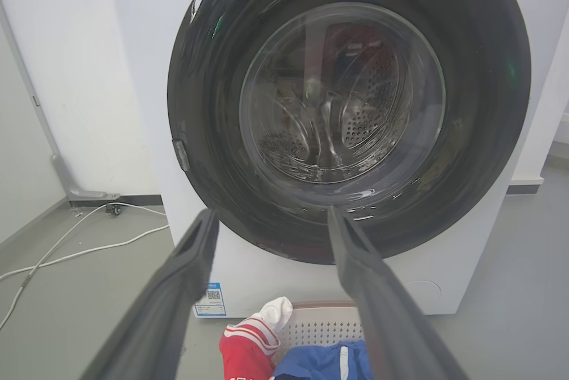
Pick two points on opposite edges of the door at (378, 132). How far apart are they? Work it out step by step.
Actual size ≈ 48.8 cm
Endpoints: (171, 132), (518, 132)
Apparent size = 518 - 171 = 347 px
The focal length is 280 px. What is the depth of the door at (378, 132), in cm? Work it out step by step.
Depth = focal length * actual size / apparent size = 280 * 48.8 / 347 = 39.4 cm
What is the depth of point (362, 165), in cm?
50.1
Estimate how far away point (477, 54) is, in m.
0.338
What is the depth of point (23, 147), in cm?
93.6
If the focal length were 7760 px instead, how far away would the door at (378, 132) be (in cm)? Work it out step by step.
Depth = focal length * actual size / apparent size = 7760 * 48.8 / 347 = 1091.3 cm
